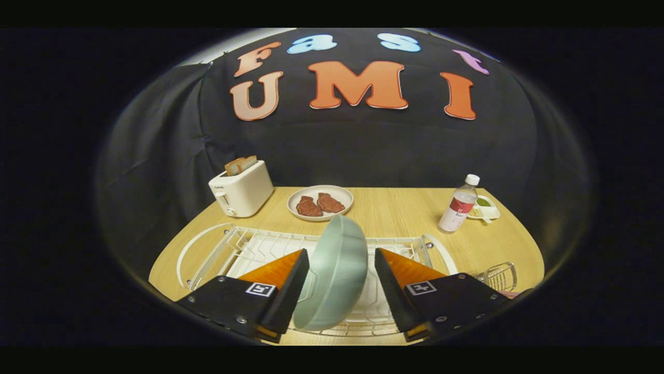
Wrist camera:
Measured from the camera, point (241, 137) is 647 mm away.
Of the white dish rack near (228, 249) and point (403, 116), the lower depth value goes to the white dish rack near (228, 249).
From the look of it, point (345, 82) is 465 mm from the camera.
The distance between the lens and point (248, 285) is 70 mm.
Looking at point (315, 224) and point (416, 145), what sits nearer the lens is point (315, 224).
The camera depth at point (257, 120) is 593 mm.
The vector from the white dish rack near (228, 249) to point (345, 82) has a length of 680 mm.
